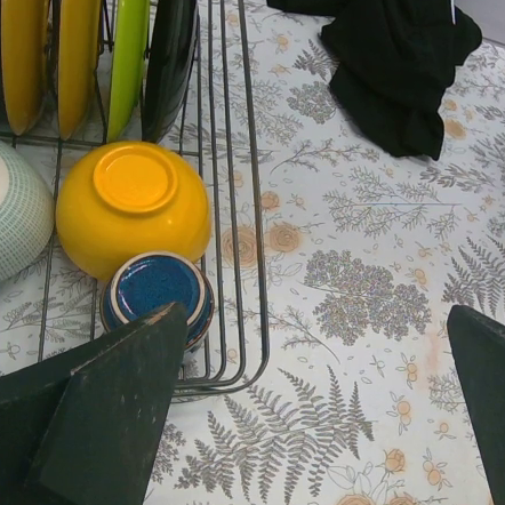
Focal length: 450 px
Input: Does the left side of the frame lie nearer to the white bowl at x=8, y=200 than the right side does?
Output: yes
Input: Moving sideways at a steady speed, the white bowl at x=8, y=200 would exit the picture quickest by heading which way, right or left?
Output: left
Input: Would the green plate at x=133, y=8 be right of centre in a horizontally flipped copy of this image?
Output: yes
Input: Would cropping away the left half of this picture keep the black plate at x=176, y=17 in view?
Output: no
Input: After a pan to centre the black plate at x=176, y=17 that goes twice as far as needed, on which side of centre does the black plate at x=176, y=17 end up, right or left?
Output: right
